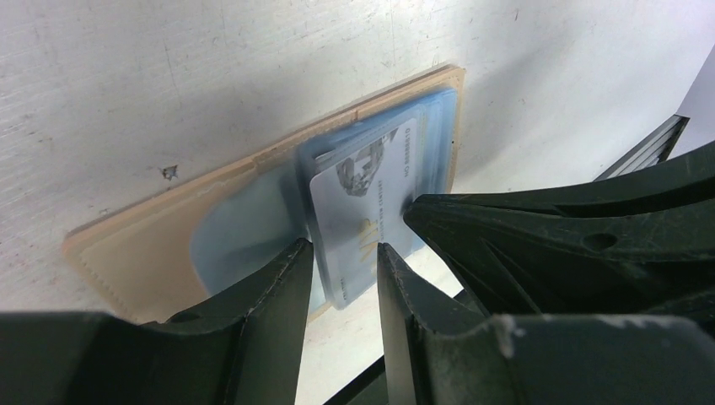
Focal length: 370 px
Which way must you shift to be aligned with the tan folding card holder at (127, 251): left or right? Left
